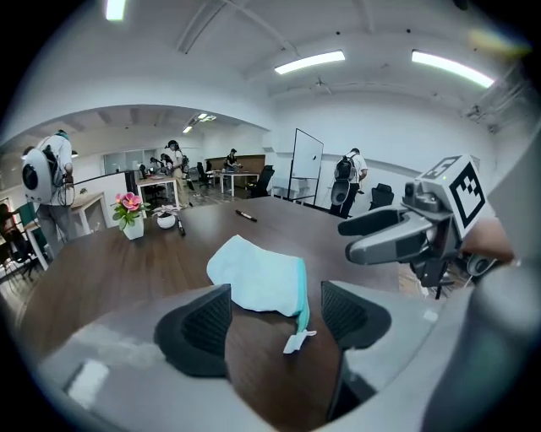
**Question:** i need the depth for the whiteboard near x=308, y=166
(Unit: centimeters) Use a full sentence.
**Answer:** The whiteboard near x=308, y=166 is at a depth of 234.9 centimeters.

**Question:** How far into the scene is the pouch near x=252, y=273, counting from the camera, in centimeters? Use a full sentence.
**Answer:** Relative to the camera, the pouch near x=252, y=273 sits at a depth of 22.2 centimeters.

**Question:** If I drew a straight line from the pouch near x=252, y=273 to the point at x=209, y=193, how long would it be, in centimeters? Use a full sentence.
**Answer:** A straight line from the pouch near x=252, y=273 to the point at x=209, y=193 would be 431.0 centimeters long.

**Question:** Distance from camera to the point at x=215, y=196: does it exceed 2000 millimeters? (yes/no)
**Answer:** yes

